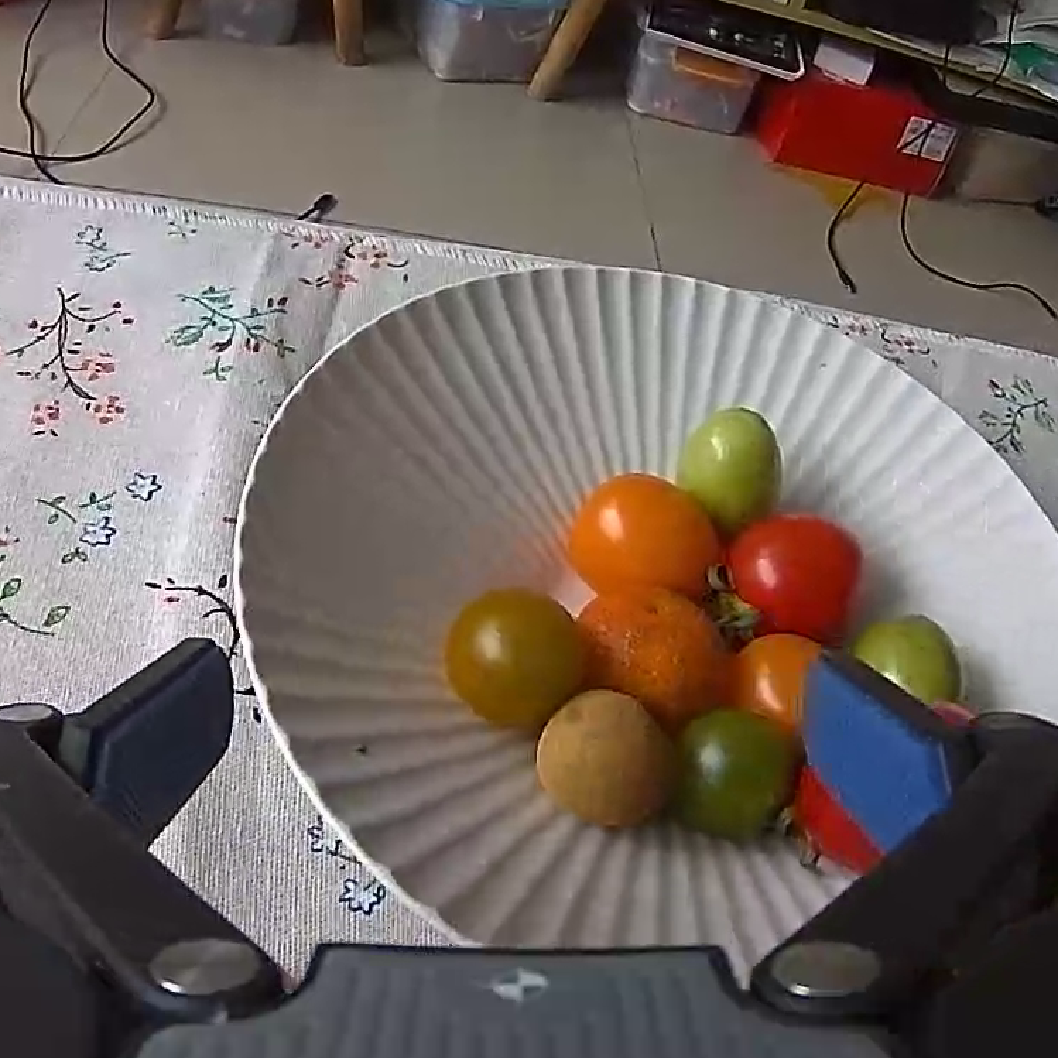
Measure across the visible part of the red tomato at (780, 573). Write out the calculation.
Real span ≈ 3.2 cm
Endpoints: (727, 564), (857, 587)
Apparent span = √((857 - 727)² + (587 - 564)²) = 132 px
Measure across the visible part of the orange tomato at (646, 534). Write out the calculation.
Real span ≈ 3.5 cm
Endpoints: (570, 531), (718, 538)
Apparent span = √((718 - 570)² + (538 - 531)²) = 148 px
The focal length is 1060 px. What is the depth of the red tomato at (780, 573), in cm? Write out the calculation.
Distance = focal length · real span / apparent span = 1060 · 3.2 / 132 = 25.7 cm
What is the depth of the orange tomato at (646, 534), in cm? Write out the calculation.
Distance = focal length · real span / apparent span = 1060 · 3.5 / 148 = 25.1 cm
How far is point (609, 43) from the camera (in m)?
1.191
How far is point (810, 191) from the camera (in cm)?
116.7
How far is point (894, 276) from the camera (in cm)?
108.1
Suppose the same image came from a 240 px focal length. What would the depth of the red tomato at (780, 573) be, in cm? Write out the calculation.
Distance = focal length · real span / apparent span = 240 · 3.2 / 132 = 5.8 cm
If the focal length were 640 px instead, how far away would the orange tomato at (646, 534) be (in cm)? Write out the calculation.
Distance = focal length · real span / apparent span = 640 · 3.5 / 148 = 15.1 cm
